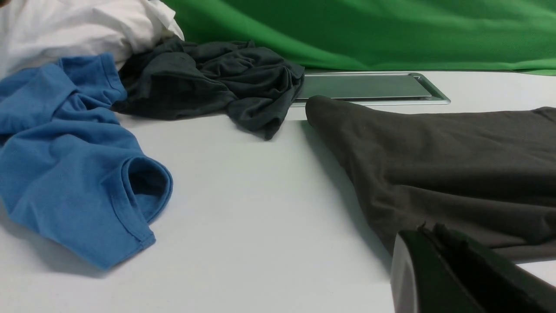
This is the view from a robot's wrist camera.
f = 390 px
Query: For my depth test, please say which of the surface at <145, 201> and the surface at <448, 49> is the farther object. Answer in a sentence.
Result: I'd go with the surface at <448, 49>.
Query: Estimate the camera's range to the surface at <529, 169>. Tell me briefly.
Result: 34.3 centimetres, roughly.
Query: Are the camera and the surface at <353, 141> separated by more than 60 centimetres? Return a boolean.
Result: false
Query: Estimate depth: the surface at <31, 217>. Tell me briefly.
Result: Looks like 31.0 centimetres.
